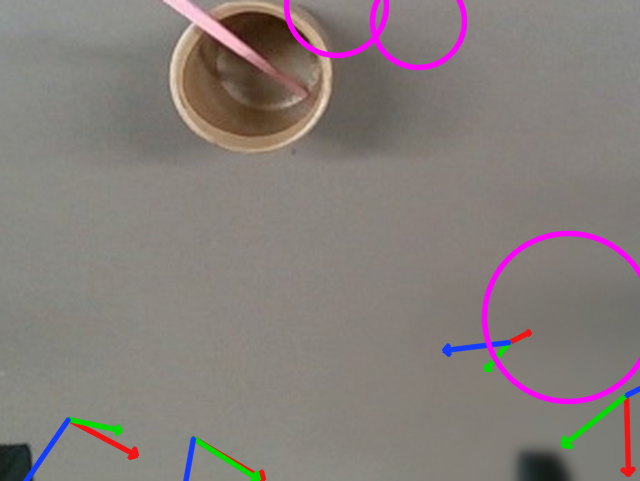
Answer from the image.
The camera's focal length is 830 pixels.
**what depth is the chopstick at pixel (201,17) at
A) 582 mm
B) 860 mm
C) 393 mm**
C

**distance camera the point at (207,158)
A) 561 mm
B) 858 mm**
A

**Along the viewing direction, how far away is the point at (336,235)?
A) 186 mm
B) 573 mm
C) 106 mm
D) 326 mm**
B

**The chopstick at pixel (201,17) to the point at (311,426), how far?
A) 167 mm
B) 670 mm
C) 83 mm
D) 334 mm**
D

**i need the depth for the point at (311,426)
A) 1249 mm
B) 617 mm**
B

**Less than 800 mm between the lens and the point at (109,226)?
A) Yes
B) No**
A

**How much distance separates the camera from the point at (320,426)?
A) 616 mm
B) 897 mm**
A

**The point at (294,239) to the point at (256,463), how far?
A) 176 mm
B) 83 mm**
A

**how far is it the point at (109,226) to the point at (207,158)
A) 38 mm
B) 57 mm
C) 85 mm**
C

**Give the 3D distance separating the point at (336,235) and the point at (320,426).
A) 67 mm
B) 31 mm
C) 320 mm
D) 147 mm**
D

